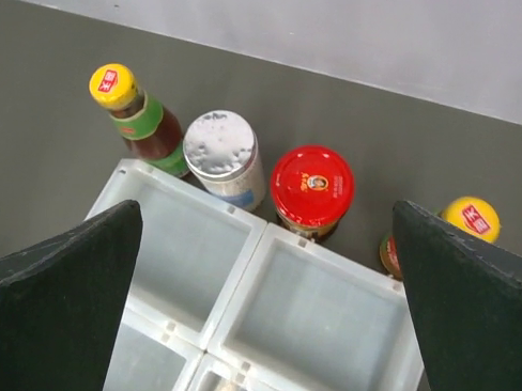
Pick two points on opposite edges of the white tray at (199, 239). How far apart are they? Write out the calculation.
Real span ≈ 11.9 cm
Opposite edges: (132, 310), (193, 187)
Apparent span = √((193 − 132)² + (310 − 187)²) = 137 px
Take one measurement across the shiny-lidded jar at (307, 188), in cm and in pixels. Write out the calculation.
Real span ≈ 6.4 cm
Opposite edges: (274, 172), (348, 209)
Apparent span = √((348 − 274)² + (209 − 172)²) = 83 px
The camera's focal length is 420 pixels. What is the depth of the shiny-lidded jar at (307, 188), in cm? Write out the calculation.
Depth = focal length × real span ÷ apparent span = 420 × 6.4 ÷ 83 = 32.4 cm
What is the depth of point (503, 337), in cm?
7.9
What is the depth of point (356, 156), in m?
0.479
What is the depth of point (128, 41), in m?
0.542
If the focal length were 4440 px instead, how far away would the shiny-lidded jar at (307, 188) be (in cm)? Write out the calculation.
Depth = focal length × real span ÷ apparent span = 4440 × 6.4 ÷ 83 = 342.4 cm
